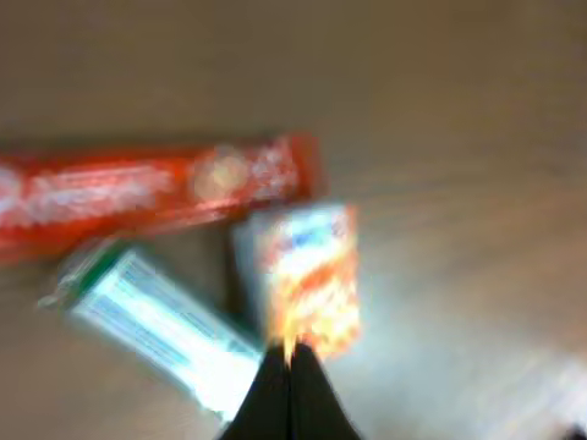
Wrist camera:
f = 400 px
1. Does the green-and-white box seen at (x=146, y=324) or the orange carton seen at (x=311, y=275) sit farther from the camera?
the orange carton
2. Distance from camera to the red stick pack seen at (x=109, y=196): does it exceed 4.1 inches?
yes
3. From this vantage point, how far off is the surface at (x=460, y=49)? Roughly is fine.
around 28 centimetres
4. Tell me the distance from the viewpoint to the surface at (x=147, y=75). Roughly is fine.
around 16 centimetres
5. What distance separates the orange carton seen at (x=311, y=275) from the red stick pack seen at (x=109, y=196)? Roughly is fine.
around 9 centimetres
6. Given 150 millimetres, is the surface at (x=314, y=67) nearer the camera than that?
no
